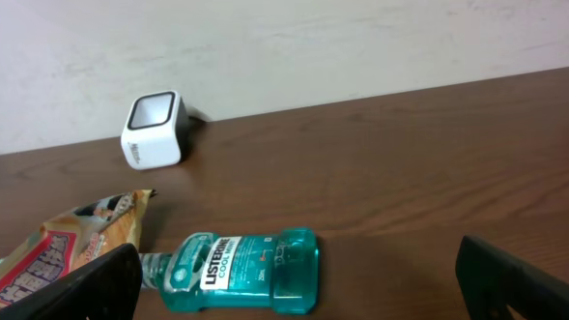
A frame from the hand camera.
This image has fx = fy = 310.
**Question:** If you guide a person facing the camera toward the yellow snack bag at (89, 229) by clock directions, with 12 straight ahead, is it closer to 3 o'clock or 9 o'clock?
**Answer:** 3 o'clock

**Question:** Suppose the planner mirrors the frame horizontally. Which side, left or right, holds the yellow snack bag at (89, 229)?
**Answer:** Right

**Question:** If a lamp at the camera lit two equally pale objects, which would get less light, the teal plastic mouthwash bottle at (233, 272) or the white cube-shaped scanner?
**Answer:** The white cube-shaped scanner

**Question:** Which half of the picture would contain the white cube-shaped scanner, right or left, after a flip that keeps the top and bottom edges where they are?
**Answer:** Right

**Question:** Pushing the white cube-shaped scanner leftward: does that bring it nearer the image centre?
**Answer:** No

**Question:** If the teal plastic mouthwash bottle at (233, 272) were put where the white cube-shaped scanner is and the white cube-shaped scanner where the teal plastic mouthwash bottle at (233, 272) is, would the white cube-shaped scanner be moving away from the camera?
**Answer:** No

